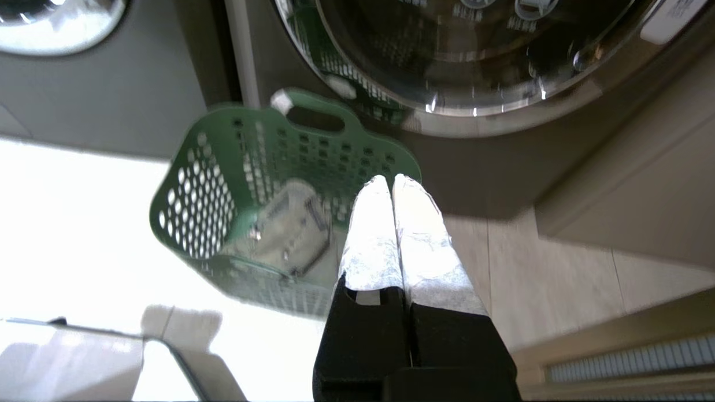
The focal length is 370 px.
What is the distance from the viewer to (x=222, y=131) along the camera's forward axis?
26.30 inches

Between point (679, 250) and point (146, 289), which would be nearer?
point (146, 289)

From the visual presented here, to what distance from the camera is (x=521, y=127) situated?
0.635 m

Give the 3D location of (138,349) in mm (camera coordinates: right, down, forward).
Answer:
(-294, 200, 507)

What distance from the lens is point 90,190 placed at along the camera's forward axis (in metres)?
0.872

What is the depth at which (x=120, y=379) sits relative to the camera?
498 millimetres

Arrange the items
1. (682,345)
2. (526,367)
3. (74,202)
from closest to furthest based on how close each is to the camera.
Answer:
(682,345) → (526,367) → (74,202)

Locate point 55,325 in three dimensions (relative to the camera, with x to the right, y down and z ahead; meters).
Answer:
(-0.412, 0.170, 0.516)

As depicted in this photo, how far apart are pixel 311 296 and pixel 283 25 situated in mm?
410

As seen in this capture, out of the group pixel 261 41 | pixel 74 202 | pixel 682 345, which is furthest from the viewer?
pixel 74 202

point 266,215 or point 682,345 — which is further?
point 266,215

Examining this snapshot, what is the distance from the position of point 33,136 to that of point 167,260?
43.8cm

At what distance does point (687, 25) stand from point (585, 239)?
0.592 metres

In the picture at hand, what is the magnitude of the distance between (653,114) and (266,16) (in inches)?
25.70

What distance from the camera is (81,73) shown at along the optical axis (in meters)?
0.684

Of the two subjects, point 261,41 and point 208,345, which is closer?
point 261,41

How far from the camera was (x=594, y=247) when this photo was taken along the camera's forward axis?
3.191 feet

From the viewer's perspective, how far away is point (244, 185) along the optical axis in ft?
2.634

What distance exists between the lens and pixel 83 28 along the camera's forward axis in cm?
59.4

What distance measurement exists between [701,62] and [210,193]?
0.820 m

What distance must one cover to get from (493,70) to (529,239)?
541 mm

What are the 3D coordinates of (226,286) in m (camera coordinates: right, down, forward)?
(-0.227, 0.149, 0.660)

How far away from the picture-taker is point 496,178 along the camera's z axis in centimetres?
79.3
